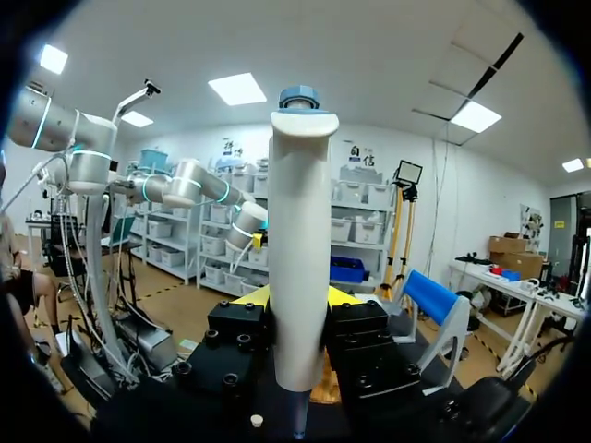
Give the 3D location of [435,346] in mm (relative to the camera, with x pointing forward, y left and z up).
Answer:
(229, -249, -240)

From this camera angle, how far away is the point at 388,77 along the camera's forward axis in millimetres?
1442

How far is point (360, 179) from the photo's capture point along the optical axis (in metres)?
2.531

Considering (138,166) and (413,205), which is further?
(138,166)

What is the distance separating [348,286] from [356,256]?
1.406 ft

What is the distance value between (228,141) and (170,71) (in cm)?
162.1

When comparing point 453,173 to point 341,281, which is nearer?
point 341,281

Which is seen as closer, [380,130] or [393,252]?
[393,252]

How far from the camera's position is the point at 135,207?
2.833 metres

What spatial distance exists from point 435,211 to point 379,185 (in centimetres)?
117.2

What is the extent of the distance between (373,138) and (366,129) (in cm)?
18.0

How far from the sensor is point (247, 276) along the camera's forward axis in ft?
7.838

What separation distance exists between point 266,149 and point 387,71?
2.016 meters

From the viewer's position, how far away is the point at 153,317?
1.337 meters

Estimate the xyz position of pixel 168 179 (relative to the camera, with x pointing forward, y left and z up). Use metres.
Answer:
(0.645, 0.525, 0.145)

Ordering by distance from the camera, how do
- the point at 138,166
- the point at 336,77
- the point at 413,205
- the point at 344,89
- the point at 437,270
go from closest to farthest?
the point at 336,77, the point at 344,89, the point at 413,205, the point at 437,270, the point at 138,166

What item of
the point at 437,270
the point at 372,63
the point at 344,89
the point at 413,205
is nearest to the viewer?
the point at 372,63

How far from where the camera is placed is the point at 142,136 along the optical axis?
10.680ft

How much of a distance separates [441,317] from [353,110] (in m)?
2.581

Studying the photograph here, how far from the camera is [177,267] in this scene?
8.661 ft

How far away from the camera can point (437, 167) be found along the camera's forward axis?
7.676ft

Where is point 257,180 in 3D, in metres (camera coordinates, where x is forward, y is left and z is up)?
(2.256, 0.503, 0.418)

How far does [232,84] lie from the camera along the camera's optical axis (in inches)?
71.88
